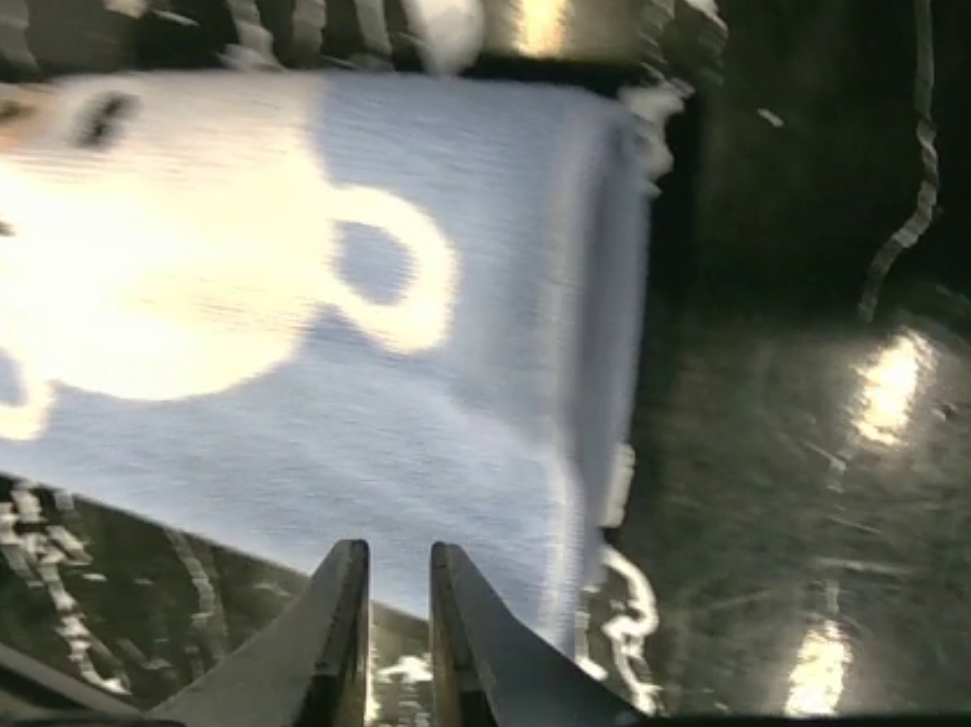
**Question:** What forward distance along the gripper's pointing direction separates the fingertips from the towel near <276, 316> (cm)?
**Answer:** ~6.7 centimetres

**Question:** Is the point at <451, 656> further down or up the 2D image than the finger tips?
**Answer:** down

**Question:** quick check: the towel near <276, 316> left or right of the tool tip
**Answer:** left

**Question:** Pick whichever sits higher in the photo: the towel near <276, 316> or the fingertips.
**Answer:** the towel near <276, 316>

